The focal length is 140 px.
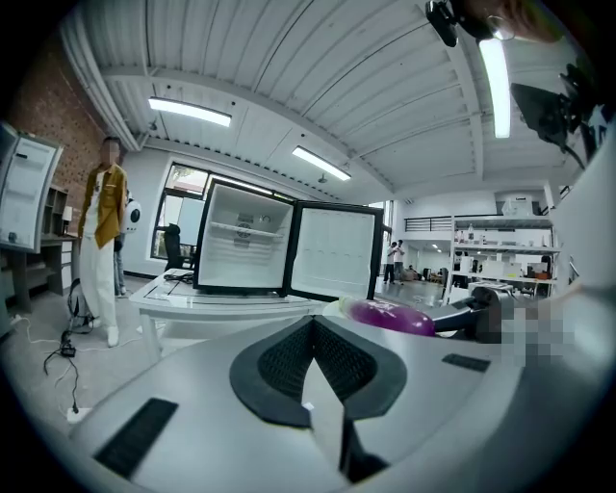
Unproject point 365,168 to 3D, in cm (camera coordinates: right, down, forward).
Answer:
(107.2, -148.5, 249.4)

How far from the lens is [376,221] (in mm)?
616

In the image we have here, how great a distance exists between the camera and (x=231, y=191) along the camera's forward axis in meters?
0.570

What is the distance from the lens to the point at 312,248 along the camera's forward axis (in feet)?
2.190

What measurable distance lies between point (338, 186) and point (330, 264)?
3486 millimetres

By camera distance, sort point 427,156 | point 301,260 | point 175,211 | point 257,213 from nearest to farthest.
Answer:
point 301,260, point 257,213, point 427,156, point 175,211

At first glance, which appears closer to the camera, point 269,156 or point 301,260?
point 301,260

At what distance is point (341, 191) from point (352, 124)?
7.292 feet

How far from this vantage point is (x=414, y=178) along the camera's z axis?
259.2 centimetres

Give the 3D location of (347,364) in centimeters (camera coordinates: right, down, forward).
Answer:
(2.2, 6.9, 6.8)

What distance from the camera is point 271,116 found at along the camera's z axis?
4.973 ft

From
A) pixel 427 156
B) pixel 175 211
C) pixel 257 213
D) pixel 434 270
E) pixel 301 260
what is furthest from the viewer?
pixel 434 270

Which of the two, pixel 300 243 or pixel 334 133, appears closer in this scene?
pixel 300 243

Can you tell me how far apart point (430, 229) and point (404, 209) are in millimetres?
1012

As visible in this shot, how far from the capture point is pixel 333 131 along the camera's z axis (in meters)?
1.892

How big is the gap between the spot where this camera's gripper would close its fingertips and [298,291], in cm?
55.3

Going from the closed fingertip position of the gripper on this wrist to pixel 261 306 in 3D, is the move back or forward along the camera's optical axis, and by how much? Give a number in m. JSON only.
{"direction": "forward", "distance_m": 0.439}

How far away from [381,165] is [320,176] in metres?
1.421

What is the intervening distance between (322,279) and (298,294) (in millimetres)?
127

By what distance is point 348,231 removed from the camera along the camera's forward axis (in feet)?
2.112

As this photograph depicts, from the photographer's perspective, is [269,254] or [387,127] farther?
[387,127]

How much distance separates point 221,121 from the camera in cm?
139.0

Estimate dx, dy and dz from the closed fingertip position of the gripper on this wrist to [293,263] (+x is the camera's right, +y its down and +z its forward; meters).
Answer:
(-0.083, 0.030, 0.553)

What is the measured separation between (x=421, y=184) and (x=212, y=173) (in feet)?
15.881

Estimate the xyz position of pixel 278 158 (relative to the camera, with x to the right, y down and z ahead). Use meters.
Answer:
(-0.647, -1.839, 2.767)

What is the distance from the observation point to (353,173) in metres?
2.898

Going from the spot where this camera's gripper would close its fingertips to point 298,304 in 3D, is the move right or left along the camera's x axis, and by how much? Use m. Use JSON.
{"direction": "left", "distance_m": 0.056}
